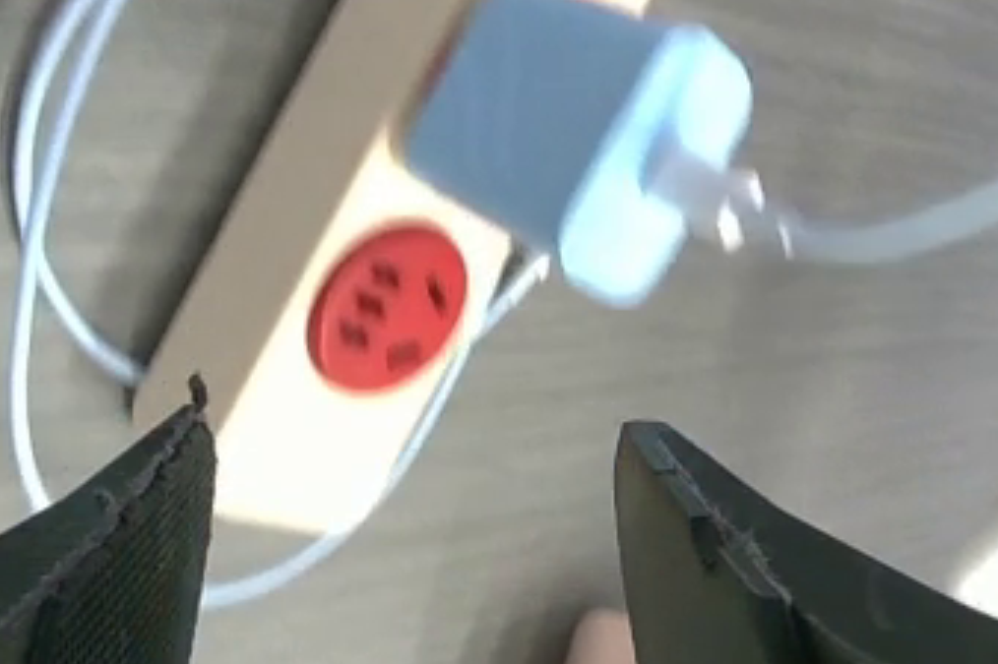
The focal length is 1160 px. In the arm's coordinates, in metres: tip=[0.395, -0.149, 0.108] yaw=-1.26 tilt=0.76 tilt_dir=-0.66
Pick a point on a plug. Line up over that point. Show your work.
Plug: pixel (580, 122)
Spot straight below the gripper: (115, 208)
Offset right in the image ≈ 0.047 m
Offset up in the image ≈ 0.027 m
Image right, in the arm's axes = (cos(yaw), sin(yaw)) = (cos(-1.26), sin(-1.26)) = (0.306, -0.952)
Image up, in the arm's axes = (-sin(yaw), cos(yaw)) = (0.952, 0.306)
Move = offset right · image right + offset up · image up = 0.047 · (0.306, -0.952) + 0.027 · (0.952, 0.306) = (0.040, -0.036) m
New position = tip + move = (0.395, -0.149) + (0.040, -0.036) = (0.435, -0.185) m
Length of the move = √(0.040² + (-0.036)²) = 0.054 m
Lined up before the move (within 0.02 m)? 0.054 ≥ 0.02, so no
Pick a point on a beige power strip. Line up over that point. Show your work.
Beige power strip: pixel (317, 402)
Spot straight below the gripper: (115, 208)
Offset right in the image ≈ 0.023 m
Offset up in the image ≈ -0.035 m
Image right, in the arm's axes = (cos(yaw), sin(yaw)) = (cos(-1.26), sin(-1.26)) = (0.306, -0.952)
Image up, in the arm's axes = (-sin(yaw), cos(yaw)) = (0.952, 0.306)
Move = offset right · image right + offset up · image up = 0.023 · (0.306, -0.952) + (-0.035) · (0.952, 0.306) = (-0.026, -0.033) m
New position = tip + move = (0.395, -0.149) + (-0.026, -0.033) = (0.369, -0.182) m
Length of the move = √((-0.026)² + (-0.033)²) = 0.042 m
Lined up before the move (within 0.02 m)? 0.042 ≥ 0.02, so no
